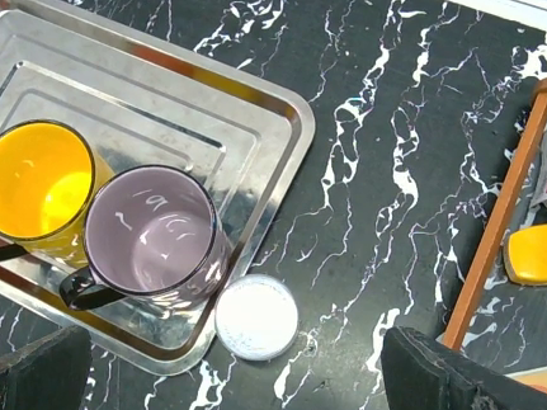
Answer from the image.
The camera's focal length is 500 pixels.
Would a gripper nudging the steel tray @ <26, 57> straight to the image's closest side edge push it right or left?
left
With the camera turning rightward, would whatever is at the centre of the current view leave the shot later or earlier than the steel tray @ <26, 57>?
later
